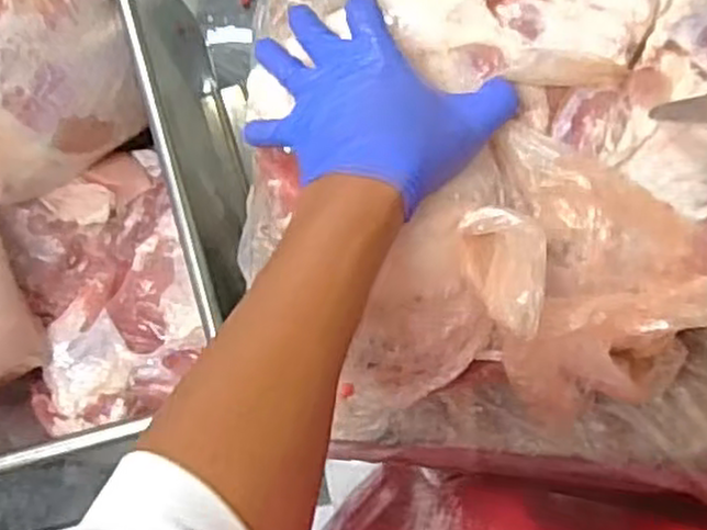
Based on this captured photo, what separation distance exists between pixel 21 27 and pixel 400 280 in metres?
0.498

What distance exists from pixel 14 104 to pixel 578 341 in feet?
1.909

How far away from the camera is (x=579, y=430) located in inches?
25.59

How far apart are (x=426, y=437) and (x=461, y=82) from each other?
288mm

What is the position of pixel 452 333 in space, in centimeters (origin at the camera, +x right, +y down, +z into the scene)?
(5.8, 4.0, 51.3)

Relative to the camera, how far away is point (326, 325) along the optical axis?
0.390m

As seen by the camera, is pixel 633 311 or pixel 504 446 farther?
pixel 504 446

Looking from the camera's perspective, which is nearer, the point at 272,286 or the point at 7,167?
the point at 272,286

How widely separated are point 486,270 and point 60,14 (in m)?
0.532

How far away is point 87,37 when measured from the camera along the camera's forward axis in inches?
31.67

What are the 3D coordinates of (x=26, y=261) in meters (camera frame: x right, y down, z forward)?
(-0.387, -0.003, 0.922)

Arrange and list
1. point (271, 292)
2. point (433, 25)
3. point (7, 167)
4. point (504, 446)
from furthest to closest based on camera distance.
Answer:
point (7, 167)
point (504, 446)
point (433, 25)
point (271, 292)

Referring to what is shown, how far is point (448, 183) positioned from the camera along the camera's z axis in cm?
48.7

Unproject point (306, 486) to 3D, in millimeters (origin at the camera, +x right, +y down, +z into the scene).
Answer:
(-23, 101, 384)

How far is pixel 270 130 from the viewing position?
522 mm

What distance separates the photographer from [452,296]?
504mm

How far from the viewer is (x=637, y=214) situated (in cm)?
50.9

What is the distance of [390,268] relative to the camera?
0.509 metres

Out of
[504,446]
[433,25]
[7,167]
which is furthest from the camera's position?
[7,167]

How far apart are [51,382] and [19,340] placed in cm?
6.8

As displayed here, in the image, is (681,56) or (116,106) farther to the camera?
(116,106)

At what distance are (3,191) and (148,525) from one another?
660 mm

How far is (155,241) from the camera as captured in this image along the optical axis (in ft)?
3.049
